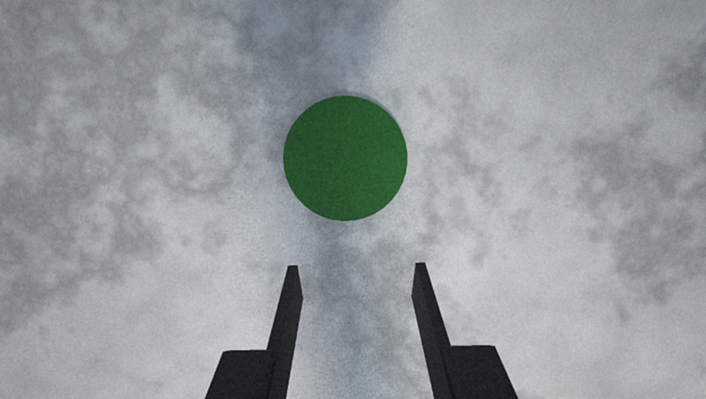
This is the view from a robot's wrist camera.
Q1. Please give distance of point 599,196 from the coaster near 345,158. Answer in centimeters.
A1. 20.6

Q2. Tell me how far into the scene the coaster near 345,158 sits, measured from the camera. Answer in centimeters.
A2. 22.5

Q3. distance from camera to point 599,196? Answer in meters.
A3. 0.229

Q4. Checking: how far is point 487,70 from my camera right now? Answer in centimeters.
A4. 22.2

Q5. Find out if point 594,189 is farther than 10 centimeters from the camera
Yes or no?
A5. Yes

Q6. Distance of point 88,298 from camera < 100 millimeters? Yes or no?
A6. No

